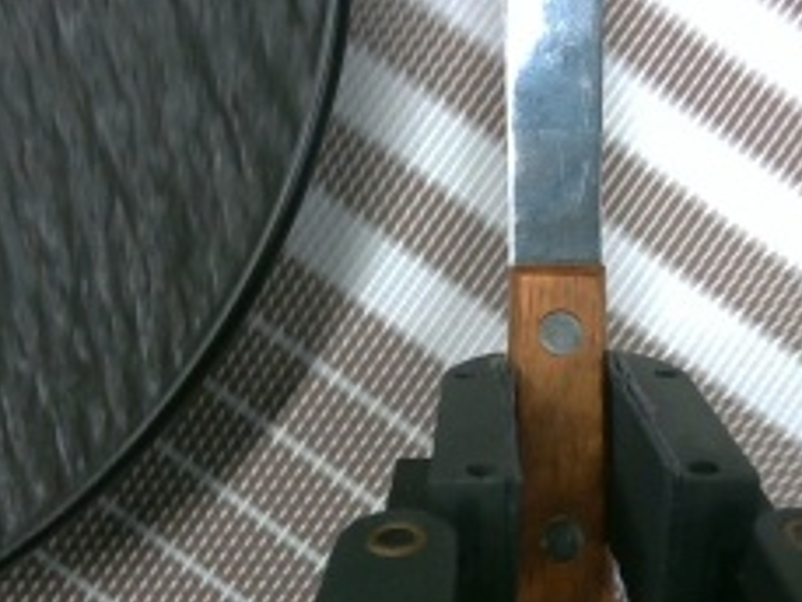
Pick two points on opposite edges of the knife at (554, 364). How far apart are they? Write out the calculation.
Real size: about 1.1 cm
Edges: (513, 364), (604, 364)
Apparent size = 604 - 513 = 91 px
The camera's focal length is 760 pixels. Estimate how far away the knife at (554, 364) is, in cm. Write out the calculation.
Distance = focal length * real size / apparent size = 760 * 1.1 / 91 = 9.2 cm
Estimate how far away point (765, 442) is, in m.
0.12
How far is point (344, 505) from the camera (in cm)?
11.9
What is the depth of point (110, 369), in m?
0.11
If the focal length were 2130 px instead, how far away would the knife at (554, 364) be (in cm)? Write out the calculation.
Distance = focal length * real size / apparent size = 2130 * 1.1 / 91 = 25.7 cm
